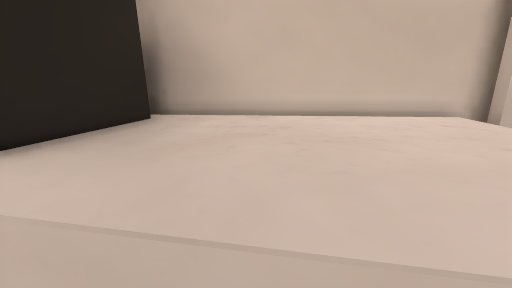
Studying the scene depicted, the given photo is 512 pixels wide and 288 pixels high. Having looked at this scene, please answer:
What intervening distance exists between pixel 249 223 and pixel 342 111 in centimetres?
46.7

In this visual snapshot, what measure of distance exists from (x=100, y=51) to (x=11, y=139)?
193 millimetres

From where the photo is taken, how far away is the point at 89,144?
0.290 m

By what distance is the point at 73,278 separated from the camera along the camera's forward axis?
0.428ft

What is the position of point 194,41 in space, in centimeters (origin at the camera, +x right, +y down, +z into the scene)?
(-14.8, -24.7, 55.2)

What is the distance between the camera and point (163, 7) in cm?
54.7

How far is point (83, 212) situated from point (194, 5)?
0.541 meters

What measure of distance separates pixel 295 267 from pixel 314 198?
0.051 meters

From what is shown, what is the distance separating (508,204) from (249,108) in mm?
478

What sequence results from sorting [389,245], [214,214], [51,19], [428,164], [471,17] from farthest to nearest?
[471,17]
[51,19]
[428,164]
[214,214]
[389,245]

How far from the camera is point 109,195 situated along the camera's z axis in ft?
0.495

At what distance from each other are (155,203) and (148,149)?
0.140 metres

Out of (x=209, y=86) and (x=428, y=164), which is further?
(x=209, y=86)

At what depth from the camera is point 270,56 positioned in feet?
1.724

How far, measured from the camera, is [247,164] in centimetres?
20.6

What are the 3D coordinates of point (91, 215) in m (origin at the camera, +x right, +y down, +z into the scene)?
(-0.091, 0.040, 0.127)

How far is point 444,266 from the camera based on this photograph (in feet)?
0.288

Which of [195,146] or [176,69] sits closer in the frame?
[195,146]

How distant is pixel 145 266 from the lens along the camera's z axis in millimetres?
117

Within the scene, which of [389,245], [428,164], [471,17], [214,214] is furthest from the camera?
[471,17]

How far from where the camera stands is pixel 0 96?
26.3 centimetres

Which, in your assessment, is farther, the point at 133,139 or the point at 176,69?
the point at 176,69

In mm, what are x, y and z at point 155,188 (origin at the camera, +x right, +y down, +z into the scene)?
(-70, 31, 160)
